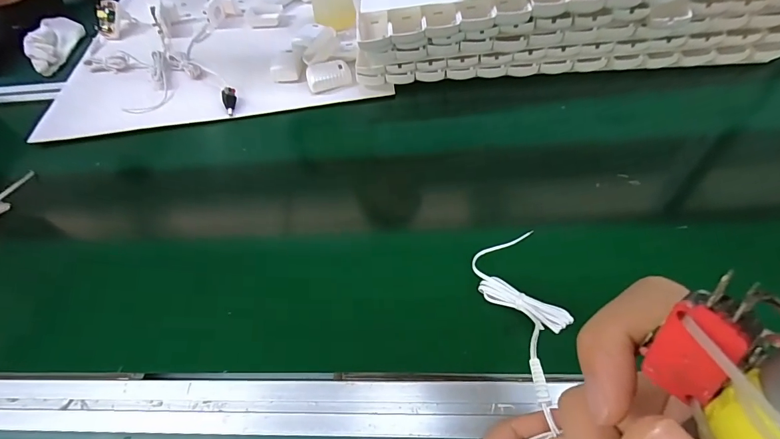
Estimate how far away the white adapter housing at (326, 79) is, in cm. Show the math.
Opposite edges: (307, 81), (350, 69)
Physical span ≈ 6.3 cm
Span in the image = √((350 - 307)² + (81 - 69)²) = 45 px
Focal length ≈ 390 px
Distance = focal length × physical span / span in the image = 390 × 6.3 / 45 = 54.6 cm
